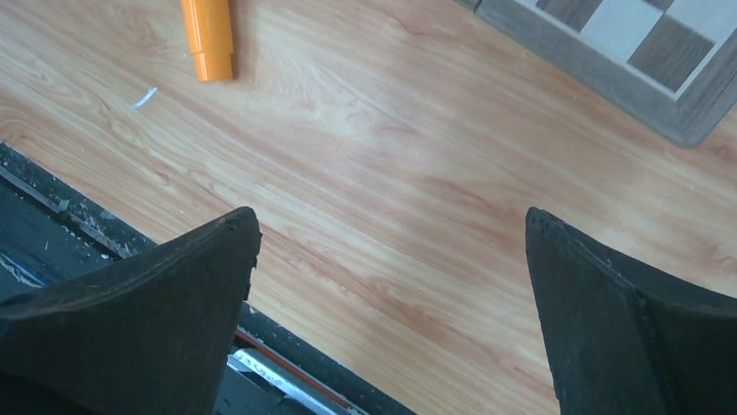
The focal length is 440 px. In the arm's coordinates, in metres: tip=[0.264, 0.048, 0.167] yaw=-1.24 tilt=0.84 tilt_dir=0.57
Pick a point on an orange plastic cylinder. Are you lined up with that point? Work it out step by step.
Orange plastic cylinder: at (207, 25)
Going straight down, the gripper lands at: (455, 177)
Offset right in the image ≈ -0.174 m
Offset up in the image ≈ 0.108 m
Image right, in the arm's axes = (cos(yaw), sin(yaw)) = (cos(-1.24), sin(-1.24)) = (0.325, -0.946)
Image up, in the arm's axes = (-sin(yaw), cos(yaw)) = (0.946, 0.325)
Move = offset right × image right + offset up × image up = -0.174 × (0.325, -0.946) + 0.108 × (0.946, 0.325) = (0.046, 0.200) m
Goal = tip + move = (0.264, 0.048) + (0.046, 0.200) = (0.310, 0.248) m
Distance to move = √(0.046² + 0.200²) = 0.205 m
Lined up (within 0.02 m)? 0.205 ≥ 0.02, so no
